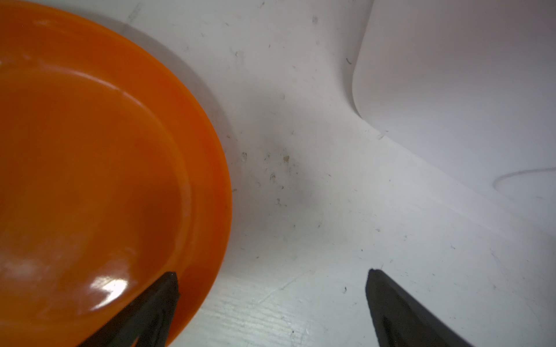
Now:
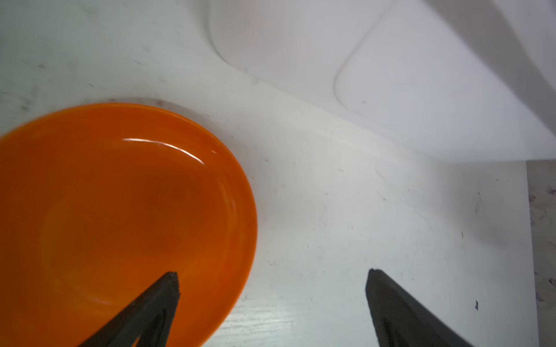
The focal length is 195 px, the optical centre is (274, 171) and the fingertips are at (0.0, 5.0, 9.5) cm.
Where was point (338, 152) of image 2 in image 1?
[453, 226]
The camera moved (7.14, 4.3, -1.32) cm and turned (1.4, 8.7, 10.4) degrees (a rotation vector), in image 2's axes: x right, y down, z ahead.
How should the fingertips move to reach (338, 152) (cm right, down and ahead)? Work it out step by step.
Same point in image 1: (453, 226)
Lens distortion: small
With the camera's turn undone = (453, 226) rotated by (-1.4, -8.7, -10.4) degrees = (412, 197)
Shift in x = 412 − 338 = 74 px
Pixels from centre = 412 − 274 = 138 px
Depth = (focal length × move right − pixels from centre × move ahead) ÷ shift = (195 × 7.14 − 138 × (-1.32)) ÷ 74 = (1392.3 − (-182.16)) ÷ 74 = 1574.46 ÷ 74 = 21.3 cm
Right of the camera ≈ 6.9 cm
Down from the camera ≈ -1.9 cm
From the fingertips = (right, down, depth) − fingertips = (6.9, -1.9, 21.3) − (0.0, 5.0, 9.5) = (6.9, -6.9, 11.8) cm
Would closing now pinch that exact spot? no
